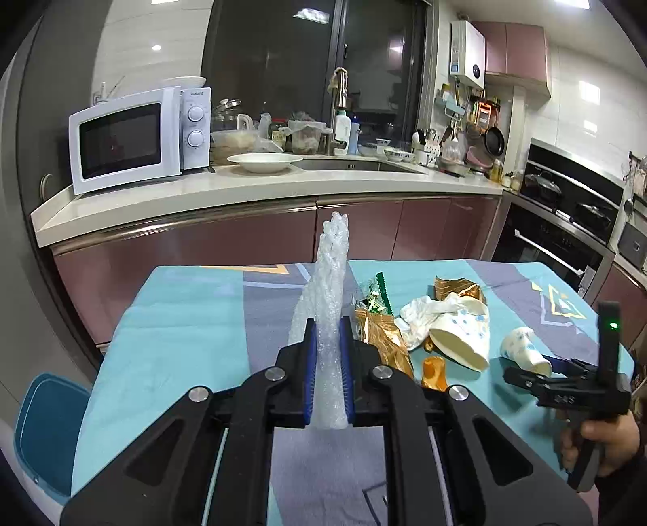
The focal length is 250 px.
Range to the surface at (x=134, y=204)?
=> 39.4 centimetres
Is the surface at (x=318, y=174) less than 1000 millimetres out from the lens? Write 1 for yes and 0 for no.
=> 1
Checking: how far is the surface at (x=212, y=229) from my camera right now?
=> 51.8 centimetres
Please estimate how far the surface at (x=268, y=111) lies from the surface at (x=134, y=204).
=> 89.5 centimetres
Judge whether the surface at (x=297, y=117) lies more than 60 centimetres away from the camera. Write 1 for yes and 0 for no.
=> 1
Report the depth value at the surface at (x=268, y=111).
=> 103.3 centimetres
